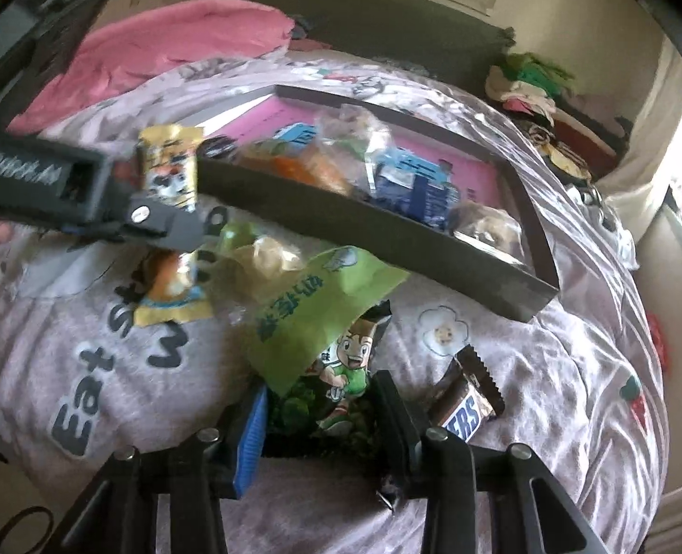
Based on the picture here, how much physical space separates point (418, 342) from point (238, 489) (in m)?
0.106

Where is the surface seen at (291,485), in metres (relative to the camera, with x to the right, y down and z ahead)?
(-0.017, 0.074, 0.083)

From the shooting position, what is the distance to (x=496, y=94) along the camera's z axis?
1.271 meters

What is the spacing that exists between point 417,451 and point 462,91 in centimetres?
189.0

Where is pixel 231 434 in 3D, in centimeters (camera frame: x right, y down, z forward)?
(-3.1, 4.5, 7.0)

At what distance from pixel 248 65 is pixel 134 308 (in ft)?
1.802

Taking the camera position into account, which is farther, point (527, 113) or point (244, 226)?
point (527, 113)

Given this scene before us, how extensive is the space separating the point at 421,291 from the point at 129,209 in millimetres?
143

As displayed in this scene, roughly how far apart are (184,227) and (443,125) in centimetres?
49.5

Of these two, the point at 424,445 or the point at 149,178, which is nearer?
the point at 424,445

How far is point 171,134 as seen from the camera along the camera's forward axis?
0.128 m

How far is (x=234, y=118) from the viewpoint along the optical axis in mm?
261

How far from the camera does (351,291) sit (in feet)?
0.377

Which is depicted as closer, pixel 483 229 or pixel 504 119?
pixel 483 229

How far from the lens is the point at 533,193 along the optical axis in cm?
31.2

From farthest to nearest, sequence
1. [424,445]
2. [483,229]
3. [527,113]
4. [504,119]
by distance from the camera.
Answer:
[527,113] > [504,119] > [483,229] > [424,445]

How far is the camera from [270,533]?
6.8cm

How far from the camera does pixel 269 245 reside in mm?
136

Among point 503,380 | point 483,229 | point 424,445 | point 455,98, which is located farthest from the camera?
point 455,98

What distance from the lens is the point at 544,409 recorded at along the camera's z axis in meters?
0.115

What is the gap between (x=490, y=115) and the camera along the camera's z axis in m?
0.677

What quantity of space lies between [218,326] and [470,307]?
136mm

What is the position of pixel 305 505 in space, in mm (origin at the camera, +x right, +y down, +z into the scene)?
(-11, 80, 78)
